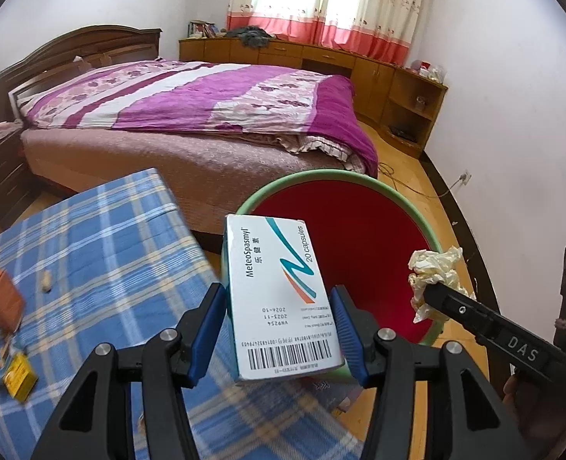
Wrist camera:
Query: Estimate the extra distance from the camera to the blue plaid cloth located at <89, 243> compared with the tissue located at <434, 269>.
A. 2.1 inches B. 3.0 inches
Result: A.
Query: Is the point at <288, 42> less than 210 inches out from the lens?
A. Yes B. No
Result: A.
Query: Camera distance of the bed located at <206, 106>?
A. 84.4 inches B. 45.8 inches C. 24.8 inches
Result: C.
